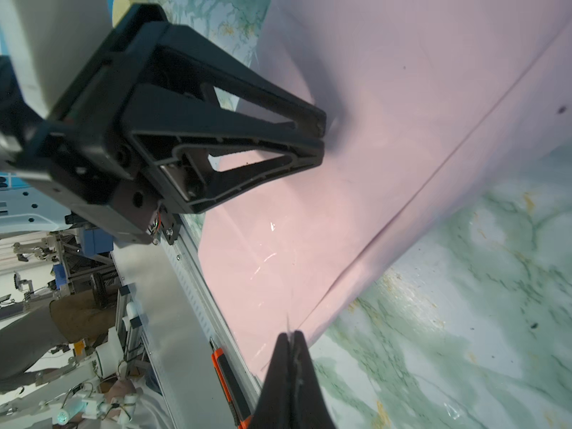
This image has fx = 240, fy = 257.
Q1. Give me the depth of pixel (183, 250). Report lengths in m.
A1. 0.428 m.

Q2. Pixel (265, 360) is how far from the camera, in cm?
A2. 17.7 cm.

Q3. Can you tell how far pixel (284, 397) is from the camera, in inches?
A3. 2.5 in.

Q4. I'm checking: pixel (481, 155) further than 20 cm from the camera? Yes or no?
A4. No.

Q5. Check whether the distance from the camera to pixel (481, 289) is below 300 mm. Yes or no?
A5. Yes.

